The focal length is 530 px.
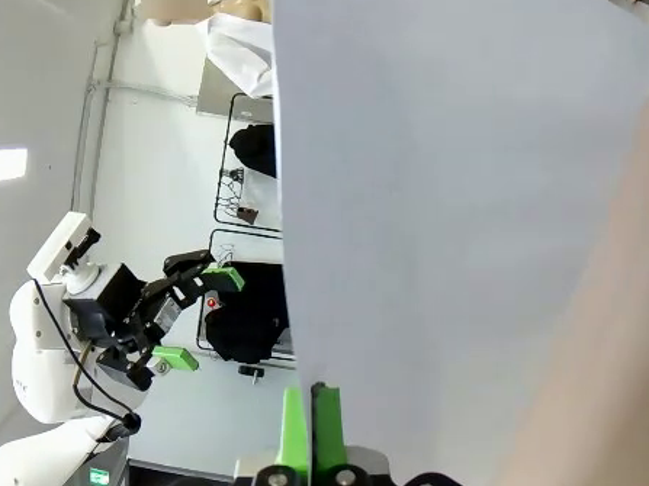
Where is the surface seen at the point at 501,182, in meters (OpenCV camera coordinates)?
(0.055, -0.019, 0.157)

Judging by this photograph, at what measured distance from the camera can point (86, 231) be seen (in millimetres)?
475

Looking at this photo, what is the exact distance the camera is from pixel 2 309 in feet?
9.820

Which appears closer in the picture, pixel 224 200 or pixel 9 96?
pixel 9 96

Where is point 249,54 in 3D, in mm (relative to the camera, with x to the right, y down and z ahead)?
(-289, -734, 1937)

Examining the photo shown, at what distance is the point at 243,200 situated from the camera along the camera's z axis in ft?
14.270

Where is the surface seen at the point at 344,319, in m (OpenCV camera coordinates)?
(0.006, 0.021, 0.144)

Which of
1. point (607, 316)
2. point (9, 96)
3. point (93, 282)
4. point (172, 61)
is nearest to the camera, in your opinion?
point (607, 316)

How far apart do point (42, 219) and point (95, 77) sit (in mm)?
1307

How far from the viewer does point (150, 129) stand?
4314mm

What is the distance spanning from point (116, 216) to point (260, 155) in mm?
1487

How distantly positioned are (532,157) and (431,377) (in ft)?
0.261

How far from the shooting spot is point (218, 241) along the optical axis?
4441 millimetres

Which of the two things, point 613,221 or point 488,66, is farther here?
point 613,221

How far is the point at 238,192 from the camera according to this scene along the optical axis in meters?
4.337

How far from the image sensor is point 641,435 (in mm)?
250

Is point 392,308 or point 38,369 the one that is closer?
point 392,308

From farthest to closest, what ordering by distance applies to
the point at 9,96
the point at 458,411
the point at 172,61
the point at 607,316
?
1. the point at 172,61
2. the point at 9,96
3. the point at 607,316
4. the point at 458,411

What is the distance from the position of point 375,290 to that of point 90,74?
440.8 cm

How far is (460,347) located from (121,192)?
460.2 cm

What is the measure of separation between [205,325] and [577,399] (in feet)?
14.748

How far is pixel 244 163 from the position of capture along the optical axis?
3986mm

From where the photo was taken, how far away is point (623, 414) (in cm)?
27.1
